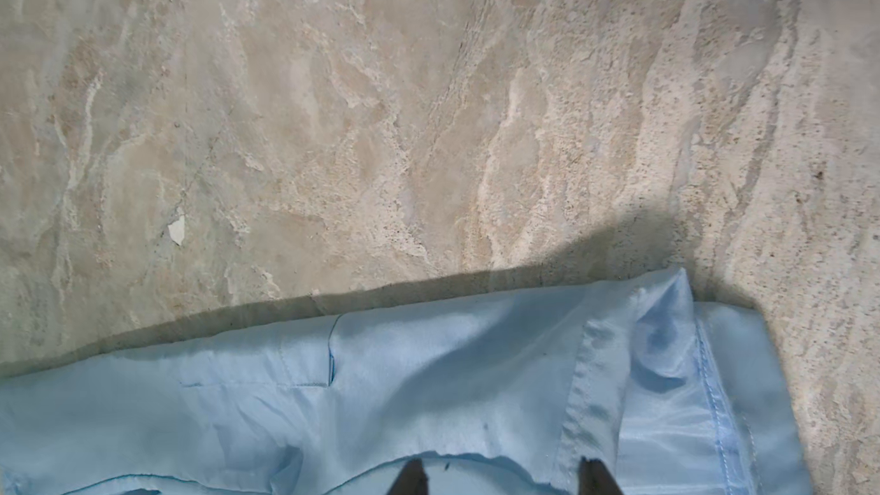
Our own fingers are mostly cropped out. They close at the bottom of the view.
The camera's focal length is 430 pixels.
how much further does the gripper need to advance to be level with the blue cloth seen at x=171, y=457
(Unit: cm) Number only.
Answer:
15.3
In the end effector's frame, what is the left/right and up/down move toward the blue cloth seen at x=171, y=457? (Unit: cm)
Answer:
23.8 left, 18.8 down
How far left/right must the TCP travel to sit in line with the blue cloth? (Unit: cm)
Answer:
23.8 left
